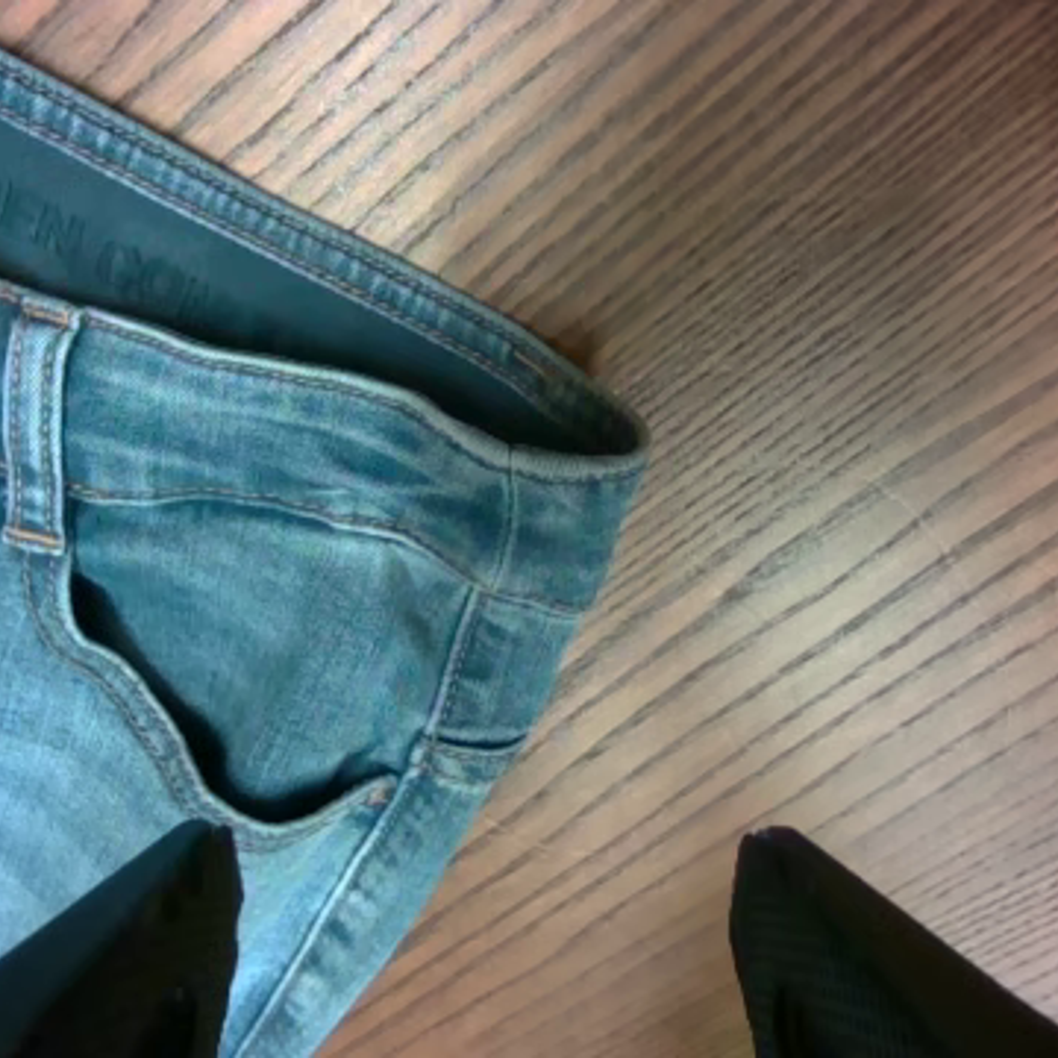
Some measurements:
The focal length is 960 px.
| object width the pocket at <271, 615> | 8.2 cm. |
